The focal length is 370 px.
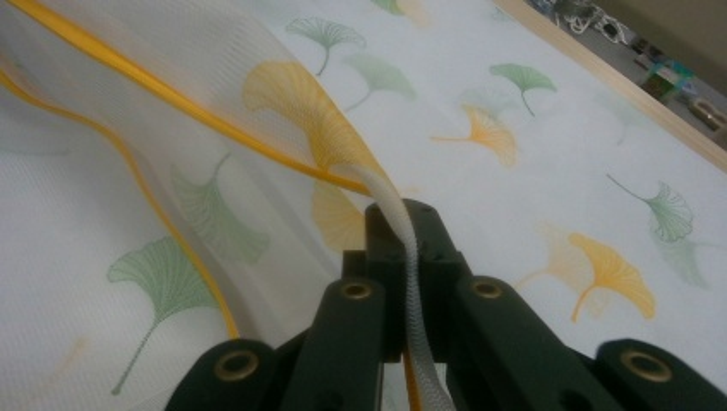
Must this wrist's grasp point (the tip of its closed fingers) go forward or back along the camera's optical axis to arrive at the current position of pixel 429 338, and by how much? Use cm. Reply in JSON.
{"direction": "back", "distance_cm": 3.3}

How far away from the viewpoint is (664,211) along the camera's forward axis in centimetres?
25.4

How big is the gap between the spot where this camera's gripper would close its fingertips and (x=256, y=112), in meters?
0.06

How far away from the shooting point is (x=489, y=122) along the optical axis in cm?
25.8

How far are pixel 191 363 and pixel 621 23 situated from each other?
163.1cm

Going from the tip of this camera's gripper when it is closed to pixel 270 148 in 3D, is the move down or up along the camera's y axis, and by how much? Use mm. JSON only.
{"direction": "up", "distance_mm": 26}

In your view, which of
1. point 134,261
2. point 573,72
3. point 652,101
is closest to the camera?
point 134,261

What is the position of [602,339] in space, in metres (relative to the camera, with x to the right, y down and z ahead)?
(0.122, 0.068, 0.188)

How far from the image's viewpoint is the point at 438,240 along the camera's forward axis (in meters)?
0.09

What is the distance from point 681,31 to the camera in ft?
3.81

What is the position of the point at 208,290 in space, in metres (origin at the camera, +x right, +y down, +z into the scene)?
(-0.063, 0.035, 0.153)

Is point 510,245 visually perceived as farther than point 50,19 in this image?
Yes

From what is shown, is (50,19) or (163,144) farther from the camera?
(163,144)

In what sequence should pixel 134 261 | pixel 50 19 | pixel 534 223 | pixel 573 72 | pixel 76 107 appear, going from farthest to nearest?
1. pixel 573 72
2. pixel 534 223
3. pixel 76 107
4. pixel 134 261
5. pixel 50 19

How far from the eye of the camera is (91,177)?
166 mm

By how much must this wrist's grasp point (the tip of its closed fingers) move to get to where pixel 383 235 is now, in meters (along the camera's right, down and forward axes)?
(-0.004, 0.001, -0.024)

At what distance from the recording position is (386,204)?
0.09 meters

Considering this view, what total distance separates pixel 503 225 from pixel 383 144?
0.08 meters

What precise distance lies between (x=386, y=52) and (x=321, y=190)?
15.5 cm

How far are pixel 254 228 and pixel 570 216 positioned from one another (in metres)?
0.19

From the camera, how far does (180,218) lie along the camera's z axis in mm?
166

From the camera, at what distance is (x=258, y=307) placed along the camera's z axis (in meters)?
0.15

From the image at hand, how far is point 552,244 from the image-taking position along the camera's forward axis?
21.4cm

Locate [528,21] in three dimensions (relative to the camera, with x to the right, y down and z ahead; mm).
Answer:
(169, -187, 376)

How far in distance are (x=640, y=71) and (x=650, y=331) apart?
2164 millimetres

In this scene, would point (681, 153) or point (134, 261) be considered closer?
point (134, 261)

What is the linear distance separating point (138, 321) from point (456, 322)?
12.8 centimetres
